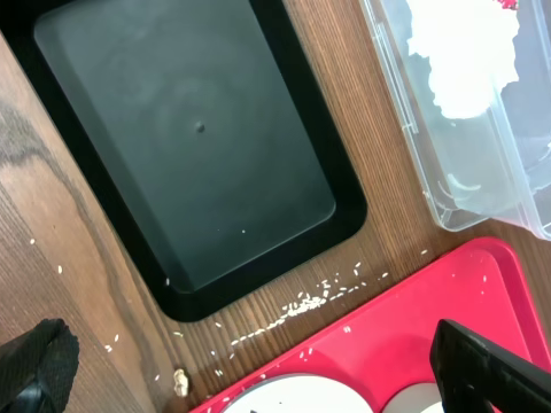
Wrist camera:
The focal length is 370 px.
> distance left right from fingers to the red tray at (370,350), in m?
0.12 m to the right or so.
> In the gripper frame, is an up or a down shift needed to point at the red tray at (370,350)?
In the gripper frame, the vertical direction toward the red tray at (370,350) is down.
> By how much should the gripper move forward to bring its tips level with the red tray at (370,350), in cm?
20 cm.
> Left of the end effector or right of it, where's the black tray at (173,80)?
That's left.
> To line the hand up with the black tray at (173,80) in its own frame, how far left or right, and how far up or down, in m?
Move the gripper 0.07 m to the left and 0.03 m up.
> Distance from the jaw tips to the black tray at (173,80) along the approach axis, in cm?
Close to 25 cm.
